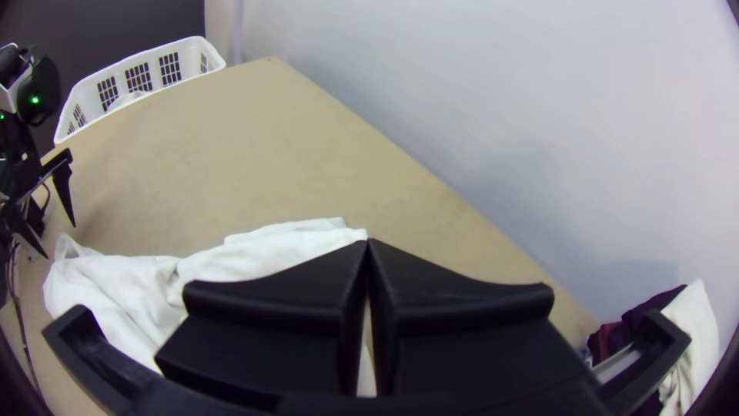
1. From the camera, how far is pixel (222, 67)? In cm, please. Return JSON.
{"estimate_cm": 57.9}
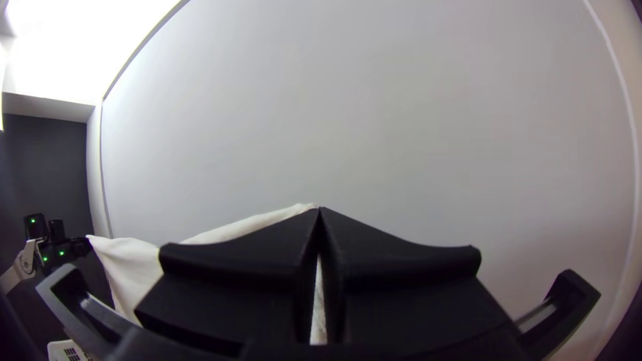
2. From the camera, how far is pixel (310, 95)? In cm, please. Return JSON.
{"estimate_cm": 36.3}
